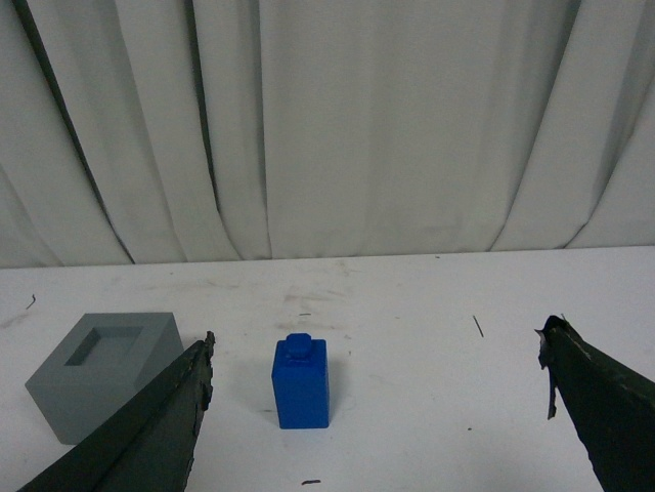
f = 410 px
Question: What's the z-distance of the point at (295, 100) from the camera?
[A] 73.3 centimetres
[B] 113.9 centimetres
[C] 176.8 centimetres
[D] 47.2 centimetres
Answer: [D]

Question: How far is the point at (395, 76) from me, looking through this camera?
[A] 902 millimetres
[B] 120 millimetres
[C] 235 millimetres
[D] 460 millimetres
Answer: [D]

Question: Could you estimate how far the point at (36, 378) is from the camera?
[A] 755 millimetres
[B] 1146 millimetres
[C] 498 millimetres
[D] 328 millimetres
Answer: [D]

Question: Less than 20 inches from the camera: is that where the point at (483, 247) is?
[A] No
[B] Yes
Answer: [A]

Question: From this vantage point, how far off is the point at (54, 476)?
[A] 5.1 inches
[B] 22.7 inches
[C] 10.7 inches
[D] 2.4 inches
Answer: [D]

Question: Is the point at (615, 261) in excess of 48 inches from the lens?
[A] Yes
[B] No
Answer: [B]

